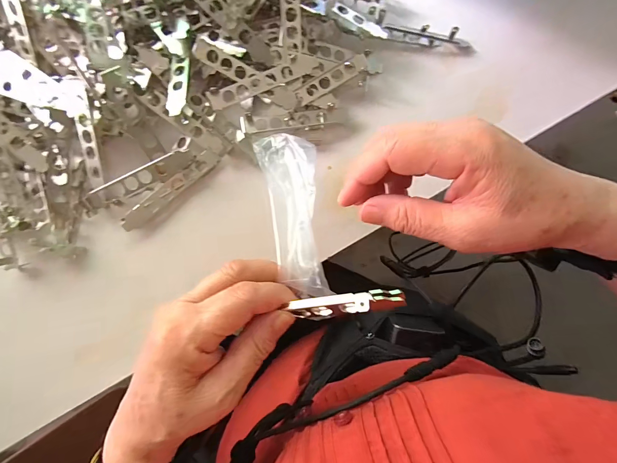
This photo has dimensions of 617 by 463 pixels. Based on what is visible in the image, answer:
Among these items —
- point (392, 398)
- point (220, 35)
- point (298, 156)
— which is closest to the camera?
point (392, 398)

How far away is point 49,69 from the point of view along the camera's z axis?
0.303 m

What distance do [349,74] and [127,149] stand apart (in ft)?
0.835

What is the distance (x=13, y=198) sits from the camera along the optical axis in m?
0.314

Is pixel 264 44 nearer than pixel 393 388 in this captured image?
No

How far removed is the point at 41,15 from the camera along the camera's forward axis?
0.957 feet

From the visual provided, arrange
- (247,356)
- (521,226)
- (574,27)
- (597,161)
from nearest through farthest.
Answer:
1. (521,226)
2. (247,356)
3. (574,27)
4. (597,161)

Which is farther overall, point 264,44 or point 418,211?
point 264,44

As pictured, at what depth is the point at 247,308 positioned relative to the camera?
193mm

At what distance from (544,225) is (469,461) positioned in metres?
0.135

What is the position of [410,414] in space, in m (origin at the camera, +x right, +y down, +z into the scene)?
(0.066, 0.118, 0.200)

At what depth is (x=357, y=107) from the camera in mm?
354

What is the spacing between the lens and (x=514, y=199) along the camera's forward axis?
16.9 cm

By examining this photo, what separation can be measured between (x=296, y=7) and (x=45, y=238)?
341 millimetres

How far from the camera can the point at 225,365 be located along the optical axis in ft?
0.631

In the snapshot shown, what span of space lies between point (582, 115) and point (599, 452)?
1474 millimetres

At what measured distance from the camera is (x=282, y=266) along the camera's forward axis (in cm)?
22.1

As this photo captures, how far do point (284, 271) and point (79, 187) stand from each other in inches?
10.17

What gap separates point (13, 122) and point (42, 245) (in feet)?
0.417

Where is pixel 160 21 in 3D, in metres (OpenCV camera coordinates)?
(-0.149, -0.211, 0.311)

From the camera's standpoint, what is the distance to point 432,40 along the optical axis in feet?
1.190

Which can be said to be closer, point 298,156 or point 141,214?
point 298,156

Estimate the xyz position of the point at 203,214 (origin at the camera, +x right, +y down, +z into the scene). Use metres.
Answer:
(-0.114, -0.018, 0.336)
